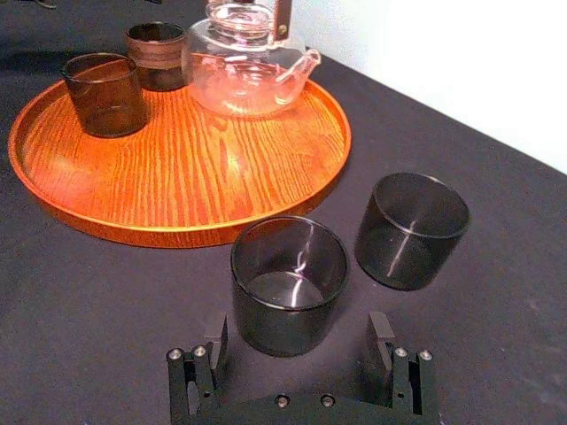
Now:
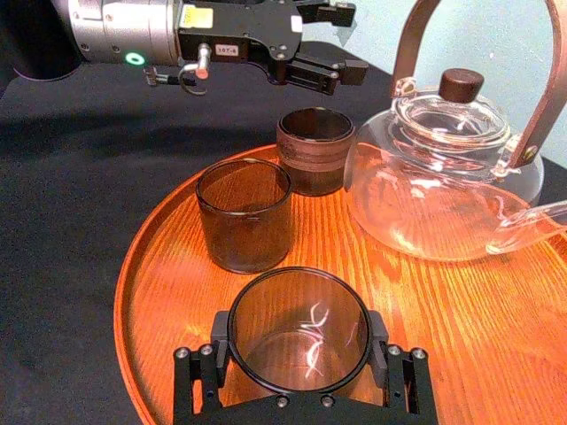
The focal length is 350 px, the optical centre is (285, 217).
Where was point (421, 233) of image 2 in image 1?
[234, 95]
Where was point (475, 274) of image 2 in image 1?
[275, 122]
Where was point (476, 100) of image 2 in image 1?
[255, 3]
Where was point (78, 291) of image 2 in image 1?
out of view
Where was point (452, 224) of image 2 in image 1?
[251, 85]
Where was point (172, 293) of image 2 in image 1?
[58, 154]
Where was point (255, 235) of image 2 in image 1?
[115, 101]
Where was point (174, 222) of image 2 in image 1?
[49, 115]
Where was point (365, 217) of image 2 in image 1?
[199, 93]
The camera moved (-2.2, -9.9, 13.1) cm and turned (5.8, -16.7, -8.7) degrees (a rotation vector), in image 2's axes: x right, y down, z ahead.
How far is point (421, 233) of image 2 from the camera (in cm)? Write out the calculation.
Match in image 1: (234, 95)
Lens distortion: small
Without the rotation = (234, 95) rotated by (-5.8, 16.7, 8.7) degrees = (352, 134)
Parallax in y = 134 - 233 = -99 px
Pixels from centre = 134 - 217 = -83 px
Depth = (focal length * move down - pixels from centre * move ahead) / parallax = (350 * (-9.9) - (-83) * 13.1) / (-99) = (-3465 - (-1087.3)) / (-99) = -2377.7 / (-99) = 24.0 cm
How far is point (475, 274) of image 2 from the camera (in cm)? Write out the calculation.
Match in image 1: (275, 122)
Lens distortion: small
Without the rotation = (275, 122) rotated by (-5.8, 16.7, 8.7) degrees = (390, 164)
Parallax in y = 164 - 274 = -110 px
Pixels from centre = 164 - 217 = -53 px
Depth = (focal length * move down - pixels from centre * move ahead) / parallax = (350 * (-9.9) - (-53) * 13.1) / (-110) = (-3465 - (-694.3)) / (-110) = -2770.7 / (-110) = 25.2 cm
